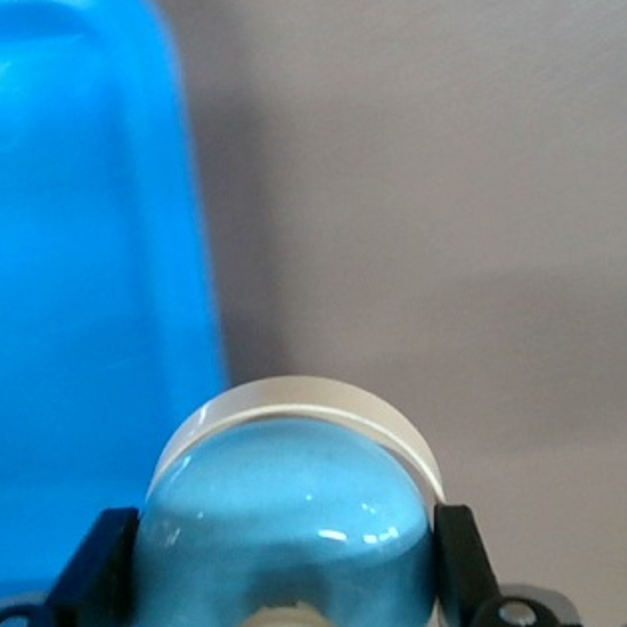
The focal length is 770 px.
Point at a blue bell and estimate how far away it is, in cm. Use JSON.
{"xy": [285, 566], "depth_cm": 12.8}
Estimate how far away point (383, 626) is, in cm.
13.2
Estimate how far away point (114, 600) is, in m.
0.137
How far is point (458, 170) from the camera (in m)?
0.244
